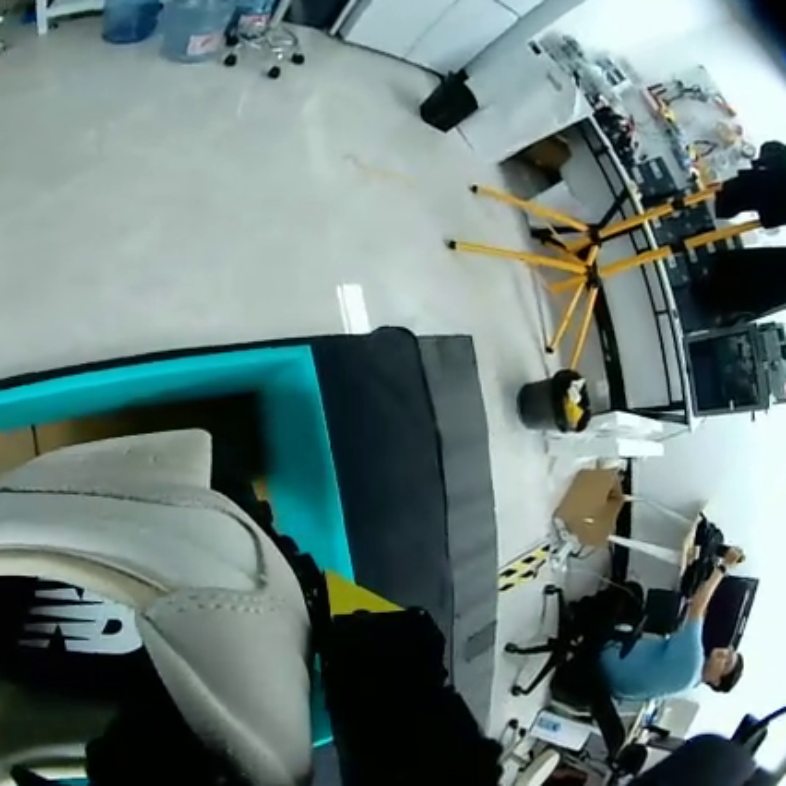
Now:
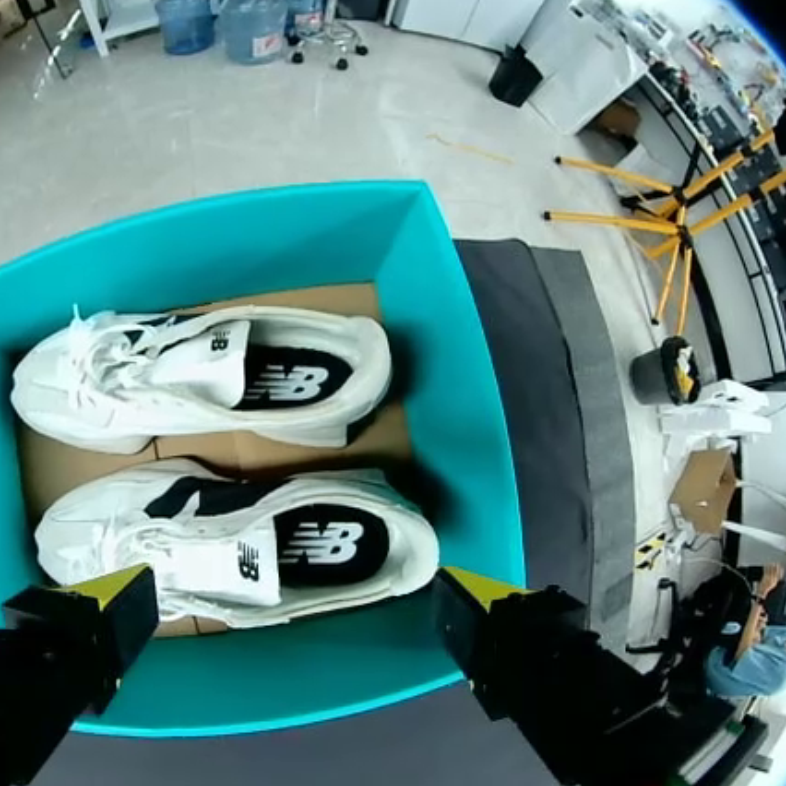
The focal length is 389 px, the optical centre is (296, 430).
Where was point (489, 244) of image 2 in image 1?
[375, 333]
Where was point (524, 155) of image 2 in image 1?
[440, 182]
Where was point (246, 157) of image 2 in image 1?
[157, 165]
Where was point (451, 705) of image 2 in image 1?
hidden
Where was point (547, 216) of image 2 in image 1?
[451, 246]
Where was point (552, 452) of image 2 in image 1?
[413, 535]
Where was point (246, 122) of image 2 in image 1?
[164, 126]
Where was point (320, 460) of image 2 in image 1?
hidden
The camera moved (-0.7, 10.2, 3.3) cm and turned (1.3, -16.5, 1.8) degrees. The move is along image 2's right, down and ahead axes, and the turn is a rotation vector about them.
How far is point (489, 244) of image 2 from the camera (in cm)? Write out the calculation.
Same point in image 1: (375, 333)
Lens distortion: too large to triangulate
Depth by eye ≈ 34.7 cm
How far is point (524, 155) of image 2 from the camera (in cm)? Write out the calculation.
Same point in image 1: (440, 182)
Lens distortion: too large to triangulate
Depth by eye ≈ 123.5 cm
